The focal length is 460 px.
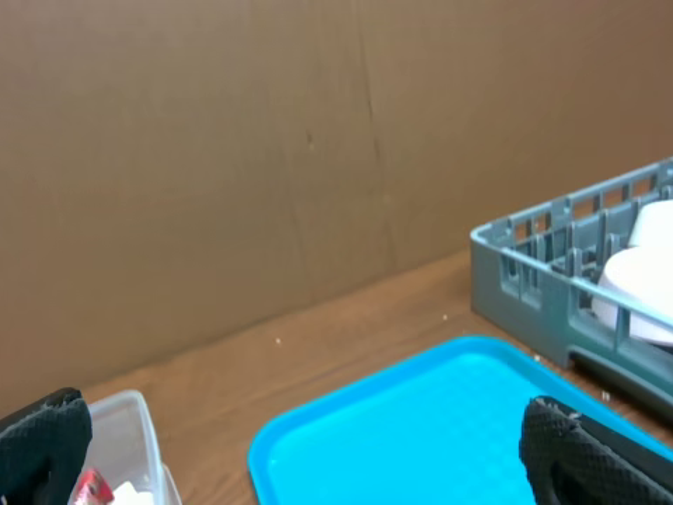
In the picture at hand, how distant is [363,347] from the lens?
581mm

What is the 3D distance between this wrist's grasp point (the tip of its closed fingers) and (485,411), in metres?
0.399

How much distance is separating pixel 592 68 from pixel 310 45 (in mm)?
485

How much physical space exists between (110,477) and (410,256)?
514mm

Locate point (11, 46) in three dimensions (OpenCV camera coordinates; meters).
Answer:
(-0.356, -0.226, 0.474)

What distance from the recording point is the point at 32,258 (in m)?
0.545

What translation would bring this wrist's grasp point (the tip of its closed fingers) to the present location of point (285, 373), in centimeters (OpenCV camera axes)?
(-5.7, 11.6, 46.6)

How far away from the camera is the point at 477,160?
0.740 m

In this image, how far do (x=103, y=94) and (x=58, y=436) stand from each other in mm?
540

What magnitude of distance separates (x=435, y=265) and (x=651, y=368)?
37.7 centimetres

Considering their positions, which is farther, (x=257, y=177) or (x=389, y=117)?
(x=389, y=117)

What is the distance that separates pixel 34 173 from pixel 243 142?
25.4cm

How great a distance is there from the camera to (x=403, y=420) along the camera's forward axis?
454 mm

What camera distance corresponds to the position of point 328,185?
660 millimetres

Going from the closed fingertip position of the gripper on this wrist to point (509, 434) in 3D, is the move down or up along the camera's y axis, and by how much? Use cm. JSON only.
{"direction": "down", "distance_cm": 12.9}

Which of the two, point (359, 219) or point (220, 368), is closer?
point (220, 368)

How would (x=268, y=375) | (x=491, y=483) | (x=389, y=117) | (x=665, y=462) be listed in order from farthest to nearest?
(x=389, y=117) > (x=268, y=375) > (x=491, y=483) > (x=665, y=462)

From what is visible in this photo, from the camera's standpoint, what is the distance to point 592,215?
25.60 inches

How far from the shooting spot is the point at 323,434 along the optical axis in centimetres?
45.7

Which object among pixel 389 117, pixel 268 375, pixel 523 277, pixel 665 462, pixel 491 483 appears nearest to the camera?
pixel 665 462

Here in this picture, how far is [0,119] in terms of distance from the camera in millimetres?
490

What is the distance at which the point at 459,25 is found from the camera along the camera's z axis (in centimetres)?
65.9

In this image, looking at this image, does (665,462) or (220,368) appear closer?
(665,462)

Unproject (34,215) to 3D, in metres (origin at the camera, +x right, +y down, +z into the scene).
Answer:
(-0.370, -0.046, 0.531)

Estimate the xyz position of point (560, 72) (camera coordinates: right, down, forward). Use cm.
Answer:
(35.6, -28.8, 74.7)

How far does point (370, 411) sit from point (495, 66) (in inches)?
21.25

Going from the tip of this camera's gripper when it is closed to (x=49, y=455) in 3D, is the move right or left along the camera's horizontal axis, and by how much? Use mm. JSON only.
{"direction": "left", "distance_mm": 44}
